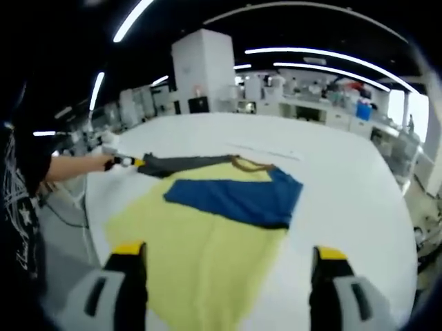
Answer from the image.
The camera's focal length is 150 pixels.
the yellow template @ (200,255) depth value (cm): 21.1
the point at (323,81) depth estimate (cm): 397.3
more remote of the point at (228,301) and the garment @ (232,196): garment @ (232,196)
the point at (269,155) camera range (cm): 46.7
nearer to lens (the point at (314,120) / the point at (130,188)): point at (130,188)
distance the point at (319,211) to the yellow template @ (200,255) (cm): 24.5
the point at (319,211) range from camera (cm): 25.2
